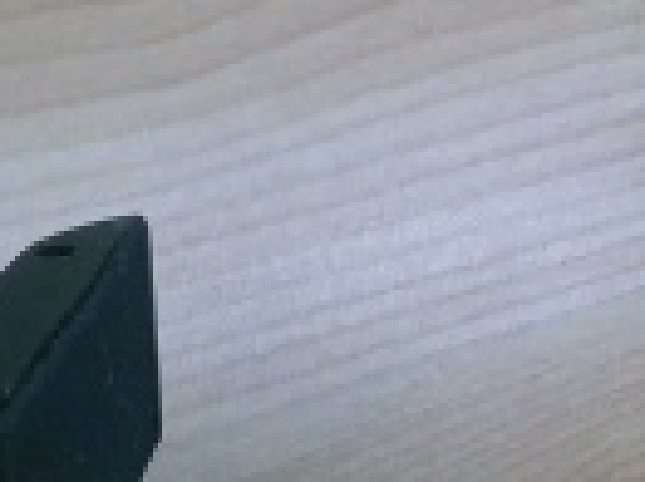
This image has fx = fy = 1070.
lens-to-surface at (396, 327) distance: 166 mm
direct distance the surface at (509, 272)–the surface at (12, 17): 92 mm
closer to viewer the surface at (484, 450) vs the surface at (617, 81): the surface at (484, 450)
